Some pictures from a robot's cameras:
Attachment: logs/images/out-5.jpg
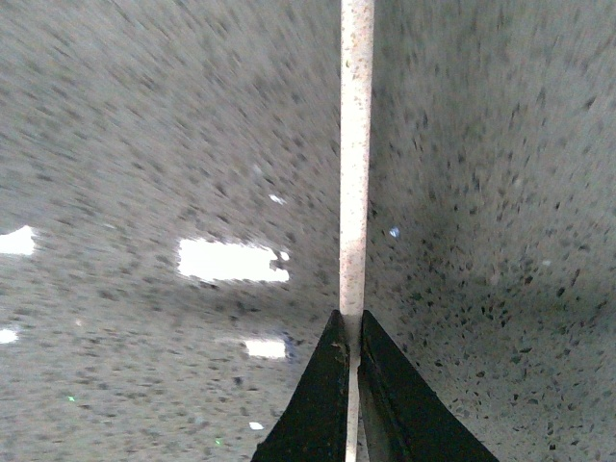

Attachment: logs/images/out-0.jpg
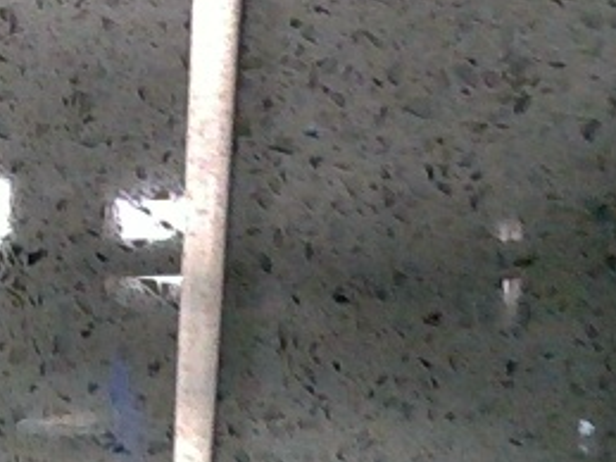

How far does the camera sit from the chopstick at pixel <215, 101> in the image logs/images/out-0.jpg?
roughly 130 millimeters

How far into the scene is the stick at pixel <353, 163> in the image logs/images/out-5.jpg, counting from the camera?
roughly 80 millimeters

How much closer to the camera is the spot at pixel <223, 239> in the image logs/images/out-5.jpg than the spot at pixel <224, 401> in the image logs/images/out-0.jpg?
22 millimeters

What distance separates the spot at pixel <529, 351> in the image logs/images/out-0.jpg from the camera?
roughly 143 millimeters

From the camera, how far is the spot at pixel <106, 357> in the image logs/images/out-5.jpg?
roughly 132 millimeters

